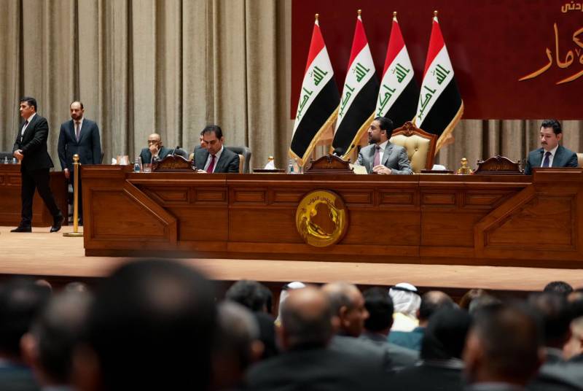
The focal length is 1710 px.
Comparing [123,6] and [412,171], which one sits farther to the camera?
[123,6]

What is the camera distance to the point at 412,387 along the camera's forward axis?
4406 mm

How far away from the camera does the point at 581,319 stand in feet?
17.0

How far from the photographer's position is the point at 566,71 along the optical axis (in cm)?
1902

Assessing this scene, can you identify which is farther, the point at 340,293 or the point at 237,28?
the point at 237,28

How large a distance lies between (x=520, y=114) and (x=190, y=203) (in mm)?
6411

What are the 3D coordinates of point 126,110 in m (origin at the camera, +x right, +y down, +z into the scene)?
(-2.40, -1.23, 24.86)

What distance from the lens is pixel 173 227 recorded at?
45.7 feet

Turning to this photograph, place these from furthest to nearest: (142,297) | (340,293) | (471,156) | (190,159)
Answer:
(471,156), (190,159), (340,293), (142,297)

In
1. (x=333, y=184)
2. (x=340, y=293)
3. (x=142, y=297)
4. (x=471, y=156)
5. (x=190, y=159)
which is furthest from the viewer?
(x=471, y=156)

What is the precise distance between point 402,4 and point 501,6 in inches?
51.3

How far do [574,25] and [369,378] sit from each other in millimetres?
15715

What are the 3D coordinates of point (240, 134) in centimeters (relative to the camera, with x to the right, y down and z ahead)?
(-70, -84, 2375)

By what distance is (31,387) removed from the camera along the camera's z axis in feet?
11.5

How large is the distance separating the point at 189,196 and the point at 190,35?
34.9 ft

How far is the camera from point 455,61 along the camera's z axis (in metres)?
19.8

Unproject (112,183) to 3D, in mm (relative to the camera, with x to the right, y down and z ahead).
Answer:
(-1472, -99, 14070)

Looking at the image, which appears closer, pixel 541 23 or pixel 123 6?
pixel 541 23

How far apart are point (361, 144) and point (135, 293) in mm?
18335

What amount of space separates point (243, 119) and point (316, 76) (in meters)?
4.52

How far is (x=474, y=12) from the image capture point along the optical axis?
19.8 meters

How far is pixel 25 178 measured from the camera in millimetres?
18734

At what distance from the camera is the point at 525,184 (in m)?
12.8
